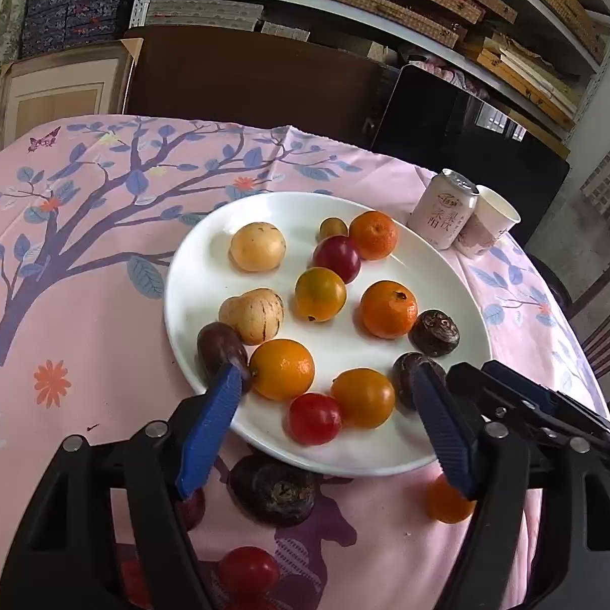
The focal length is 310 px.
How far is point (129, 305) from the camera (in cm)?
18.8
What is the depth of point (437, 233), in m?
0.352
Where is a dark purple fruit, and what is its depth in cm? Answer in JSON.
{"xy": [409, 360], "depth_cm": 20.3}
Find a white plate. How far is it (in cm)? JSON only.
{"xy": [203, 276], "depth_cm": 21.0}
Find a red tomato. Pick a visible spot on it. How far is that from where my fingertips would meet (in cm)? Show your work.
Where the fingertips would meet: at (325, 371), depth ≈ 13.1 cm
Red tomato: at (315, 414), depth ≈ 15.2 cm
Forward = object depth - fingertip depth = 15.2 - 13.1 = 2.1 cm
Right of the fingertips ≈ -0.6 cm
Down from the fingertips ≈ 3.0 cm
Distance = sqrt(forward^2 + right^2 + down^2) = sqrt(2.1^2 + (-0.6)^2 + 3.0^2) = 3.7 cm
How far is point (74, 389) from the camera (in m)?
0.136
